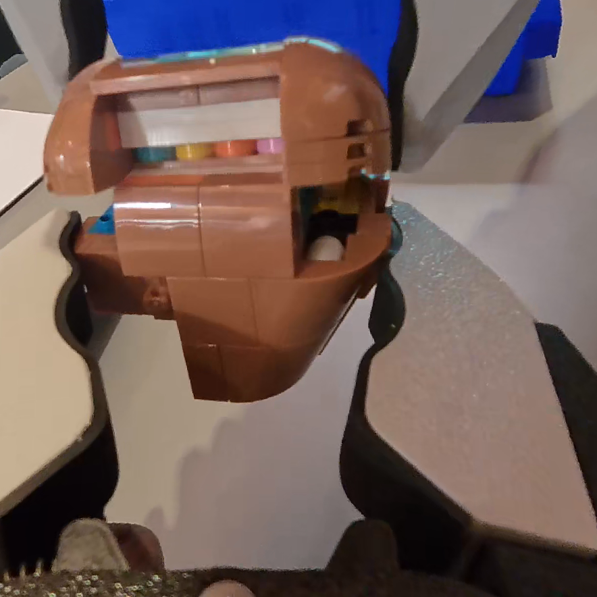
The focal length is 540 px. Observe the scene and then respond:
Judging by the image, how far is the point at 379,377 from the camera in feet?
0.270

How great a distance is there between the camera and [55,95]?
3.99 inches

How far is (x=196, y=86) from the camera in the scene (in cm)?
8.4

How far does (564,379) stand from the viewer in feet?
0.282
